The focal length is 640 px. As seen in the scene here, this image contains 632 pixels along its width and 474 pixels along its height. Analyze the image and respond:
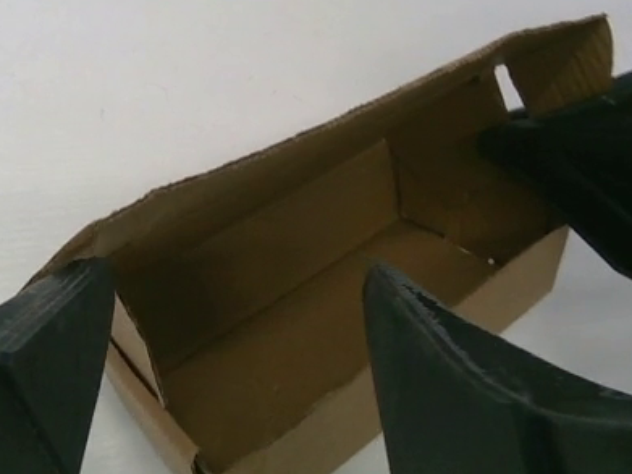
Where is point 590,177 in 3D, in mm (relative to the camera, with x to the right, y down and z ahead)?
(98, -22, 237)

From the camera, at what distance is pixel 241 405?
279 millimetres

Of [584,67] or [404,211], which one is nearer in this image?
[584,67]

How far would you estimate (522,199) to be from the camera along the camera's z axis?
0.285 metres

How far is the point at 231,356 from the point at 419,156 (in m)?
0.131

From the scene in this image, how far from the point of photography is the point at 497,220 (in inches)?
11.92

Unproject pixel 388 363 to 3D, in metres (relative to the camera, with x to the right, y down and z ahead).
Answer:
(0.014, 0.024, 0.126)

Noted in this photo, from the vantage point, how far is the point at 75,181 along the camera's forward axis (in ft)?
1.004

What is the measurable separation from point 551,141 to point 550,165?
11 mm

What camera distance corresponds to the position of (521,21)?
446mm

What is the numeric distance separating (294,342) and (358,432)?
0.064 meters

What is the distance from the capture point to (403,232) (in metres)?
0.345

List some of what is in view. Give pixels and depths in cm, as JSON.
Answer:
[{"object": "paper box", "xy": [330, 311], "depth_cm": 31.4}]

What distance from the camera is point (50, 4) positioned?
336 millimetres

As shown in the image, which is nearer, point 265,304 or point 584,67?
point 584,67

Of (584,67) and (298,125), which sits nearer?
(584,67)

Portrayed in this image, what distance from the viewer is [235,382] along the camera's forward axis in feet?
0.942

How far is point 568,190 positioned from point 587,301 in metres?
0.152
